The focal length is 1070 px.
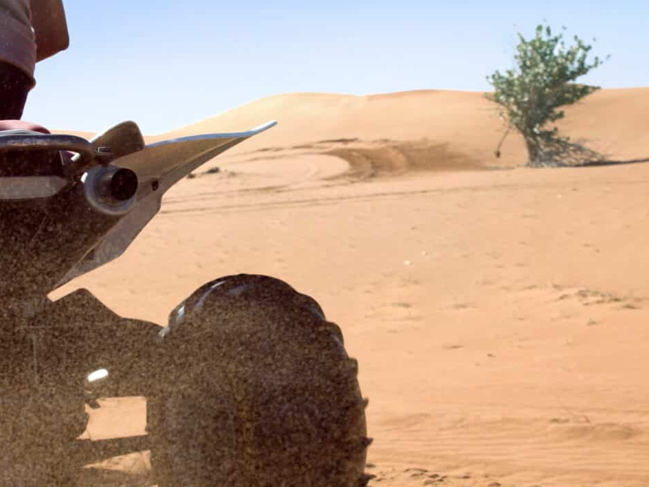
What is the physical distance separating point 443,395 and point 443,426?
841 millimetres

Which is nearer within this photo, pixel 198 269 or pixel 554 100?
pixel 198 269

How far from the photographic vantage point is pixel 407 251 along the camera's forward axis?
507 inches

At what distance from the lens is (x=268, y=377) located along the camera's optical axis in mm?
2814

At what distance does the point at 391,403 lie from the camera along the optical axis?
685 centimetres

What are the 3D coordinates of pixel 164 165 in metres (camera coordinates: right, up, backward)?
(-0.45, 0.22, -3.01)

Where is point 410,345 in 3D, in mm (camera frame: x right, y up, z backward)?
(707, -834, -8774)

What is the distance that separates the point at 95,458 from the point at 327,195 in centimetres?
1609

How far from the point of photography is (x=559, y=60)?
1104 inches

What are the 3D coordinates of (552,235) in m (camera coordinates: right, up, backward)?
(2.77, 0.09, -12.94)

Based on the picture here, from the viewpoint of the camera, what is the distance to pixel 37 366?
9.05ft

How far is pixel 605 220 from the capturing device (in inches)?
532

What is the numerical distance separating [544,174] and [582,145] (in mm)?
10950

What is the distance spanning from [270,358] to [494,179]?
57.0 ft

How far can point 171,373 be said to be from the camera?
2.81 m

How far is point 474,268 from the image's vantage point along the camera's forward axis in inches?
454

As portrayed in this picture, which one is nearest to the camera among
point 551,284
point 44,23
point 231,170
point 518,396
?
point 44,23

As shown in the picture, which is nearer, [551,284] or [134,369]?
[134,369]

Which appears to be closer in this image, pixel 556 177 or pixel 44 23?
pixel 44 23

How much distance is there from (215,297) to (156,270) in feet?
32.1

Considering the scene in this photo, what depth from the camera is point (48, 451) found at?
8.74ft

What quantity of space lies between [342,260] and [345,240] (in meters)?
1.20

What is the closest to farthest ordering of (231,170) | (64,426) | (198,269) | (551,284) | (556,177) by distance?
(64,426)
(551,284)
(198,269)
(556,177)
(231,170)
